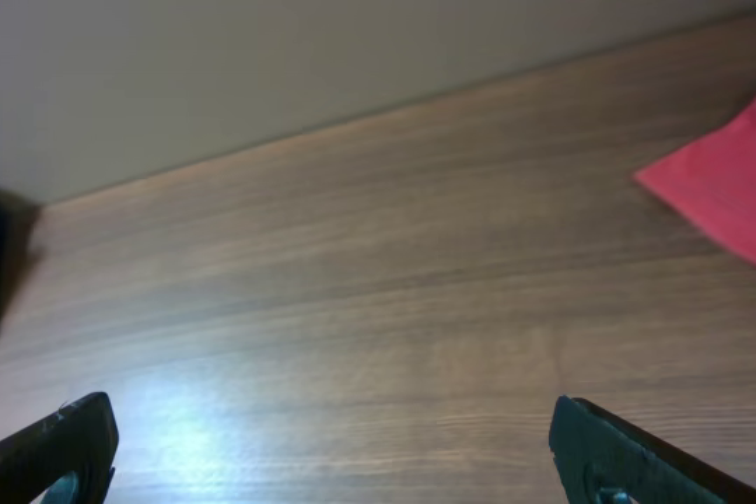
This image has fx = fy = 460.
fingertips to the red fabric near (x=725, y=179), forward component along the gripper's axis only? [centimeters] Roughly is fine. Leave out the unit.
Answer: 28
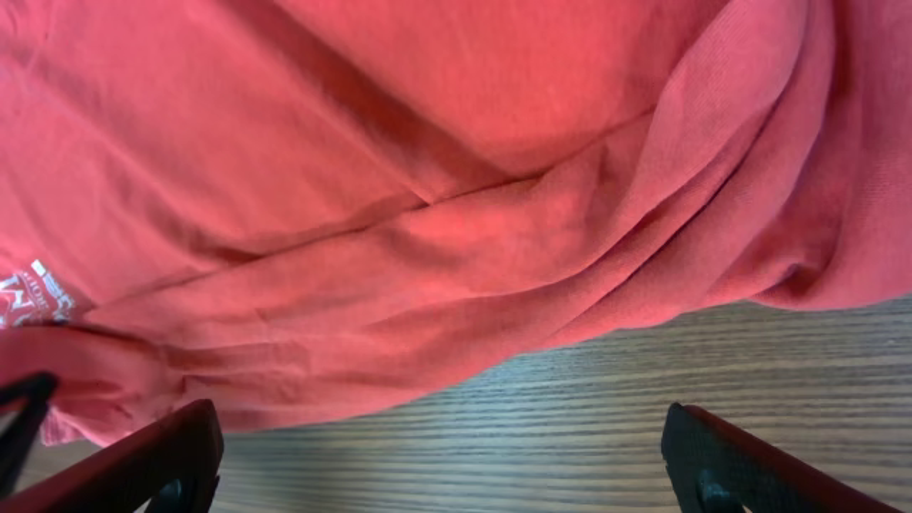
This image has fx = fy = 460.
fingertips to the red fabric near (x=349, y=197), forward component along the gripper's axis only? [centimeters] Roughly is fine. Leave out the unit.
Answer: 13
